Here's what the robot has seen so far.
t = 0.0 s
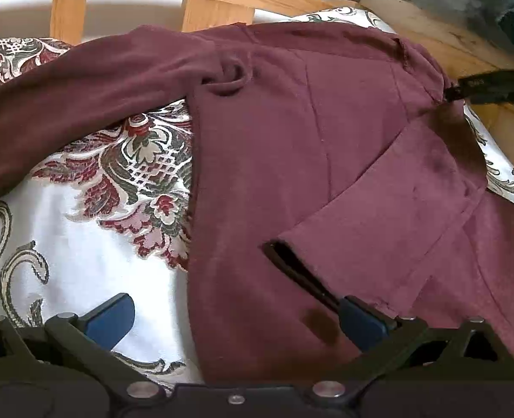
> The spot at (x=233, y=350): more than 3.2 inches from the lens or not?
yes
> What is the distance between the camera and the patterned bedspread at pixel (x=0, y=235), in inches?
5.2 inches
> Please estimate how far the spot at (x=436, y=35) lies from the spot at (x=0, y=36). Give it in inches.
27.4 inches
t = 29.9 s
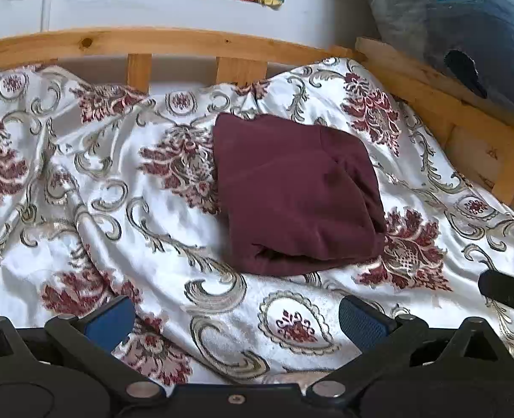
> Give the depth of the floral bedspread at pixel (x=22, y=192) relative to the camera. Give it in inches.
12.3 inches
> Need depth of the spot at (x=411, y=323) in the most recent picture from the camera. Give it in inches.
3.4 inches
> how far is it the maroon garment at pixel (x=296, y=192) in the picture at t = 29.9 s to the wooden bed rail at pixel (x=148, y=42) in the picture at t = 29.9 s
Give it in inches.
17.1 inches
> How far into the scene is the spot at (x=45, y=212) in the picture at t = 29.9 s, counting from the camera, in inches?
12.4 inches
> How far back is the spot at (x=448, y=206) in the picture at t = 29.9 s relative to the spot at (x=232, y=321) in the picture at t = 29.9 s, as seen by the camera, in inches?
8.0 inches
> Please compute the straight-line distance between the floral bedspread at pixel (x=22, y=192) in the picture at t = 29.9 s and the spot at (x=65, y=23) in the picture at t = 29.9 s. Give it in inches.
16.0 inches
